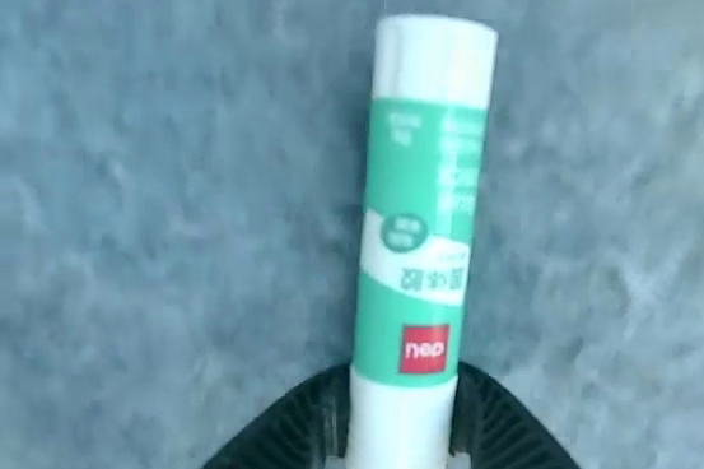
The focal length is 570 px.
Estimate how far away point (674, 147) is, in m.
0.108
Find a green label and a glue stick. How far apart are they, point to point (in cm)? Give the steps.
Green label: pixel (425, 147), depth ≈ 9.6 cm
Glue stick: pixel (434, 64), depth ≈ 9.0 cm
Gap across the image ≈ 1.2 cm
Depth gap = 9.6 − 9.0 = 0.6 cm
Straight-line distance = √(gap across the image² + depth gap²) = √(1.2² + 0.6²) = 1.3 cm
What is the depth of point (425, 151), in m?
0.096
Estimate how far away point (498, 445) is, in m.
0.100
